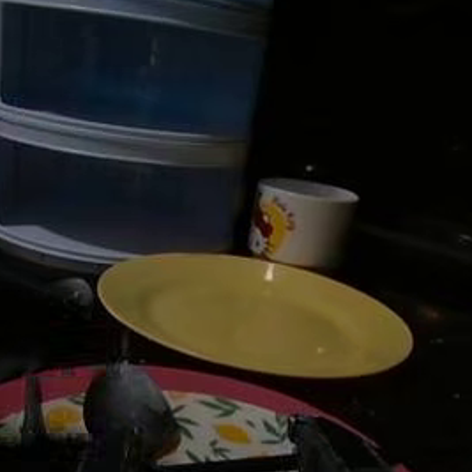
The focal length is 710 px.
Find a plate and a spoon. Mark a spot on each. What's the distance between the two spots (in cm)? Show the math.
Plate: at (230, 312), depth ≈ 50.4 cm
Spoon: at (124, 402), depth ≈ 31.8 cm
Gap across the image ≈ 8.0 cm
Depth gap = 50.4 − 31.8 = 18.6 cm
Total distance = √(gap across the image² + depth gap²) = √(8.0² + 18.6²) = 20.2 cm
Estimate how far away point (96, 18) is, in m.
0.497
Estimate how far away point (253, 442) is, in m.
0.329
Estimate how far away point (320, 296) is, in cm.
52.3
